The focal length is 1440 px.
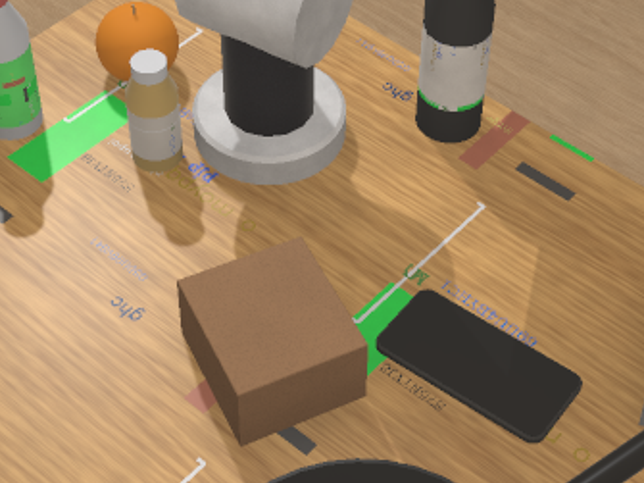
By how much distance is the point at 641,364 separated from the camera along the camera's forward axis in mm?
1131

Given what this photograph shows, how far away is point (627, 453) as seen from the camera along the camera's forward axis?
39.52 inches

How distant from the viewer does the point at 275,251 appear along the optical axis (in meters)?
1.12

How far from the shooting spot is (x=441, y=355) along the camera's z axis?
112.5cm

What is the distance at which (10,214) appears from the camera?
4.028 ft

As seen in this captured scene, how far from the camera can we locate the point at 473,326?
3.753 feet

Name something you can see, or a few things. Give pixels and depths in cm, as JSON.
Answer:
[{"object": "bottle", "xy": [152, 114], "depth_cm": 120.8}, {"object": "phone", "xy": [479, 366], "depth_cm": 111.8}]

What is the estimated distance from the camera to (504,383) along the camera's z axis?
1.11m
